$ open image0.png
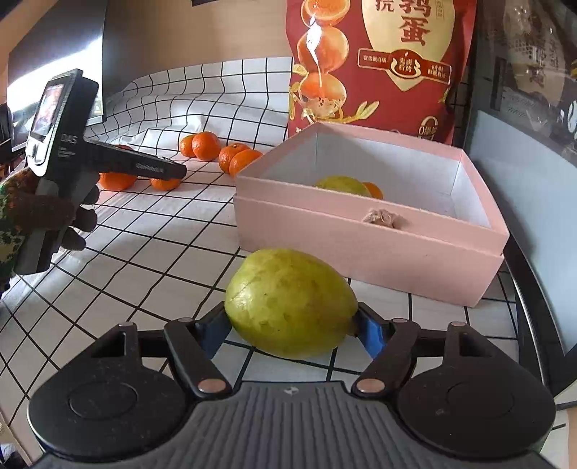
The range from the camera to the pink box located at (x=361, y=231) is 171 millimeters.
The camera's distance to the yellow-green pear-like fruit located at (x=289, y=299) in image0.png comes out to 100 millimeters.
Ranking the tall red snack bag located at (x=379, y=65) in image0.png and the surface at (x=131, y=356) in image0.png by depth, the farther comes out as the tall red snack bag located at (x=379, y=65) in image0.png.
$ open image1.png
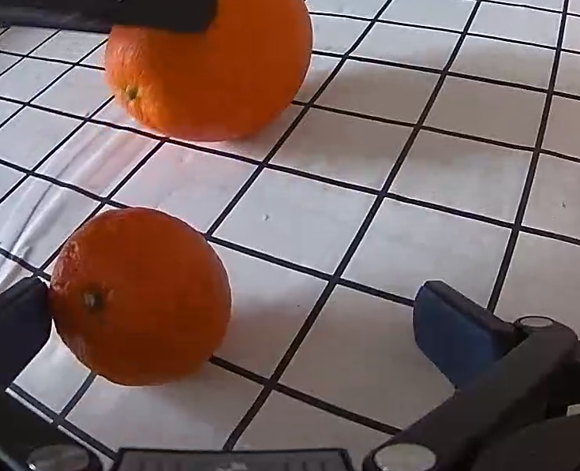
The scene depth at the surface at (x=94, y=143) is 245 millimeters.
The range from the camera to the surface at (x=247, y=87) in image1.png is 189 millimeters.
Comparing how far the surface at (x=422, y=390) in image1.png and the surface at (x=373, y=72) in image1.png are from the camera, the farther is the surface at (x=373, y=72) in image1.png.
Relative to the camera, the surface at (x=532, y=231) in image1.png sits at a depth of 180 millimeters.
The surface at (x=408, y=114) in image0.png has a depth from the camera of 285 millimeters.
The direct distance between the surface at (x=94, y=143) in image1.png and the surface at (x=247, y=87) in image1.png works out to 91 millimeters.
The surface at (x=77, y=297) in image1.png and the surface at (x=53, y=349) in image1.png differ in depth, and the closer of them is the surface at (x=77, y=297) in image1.png.
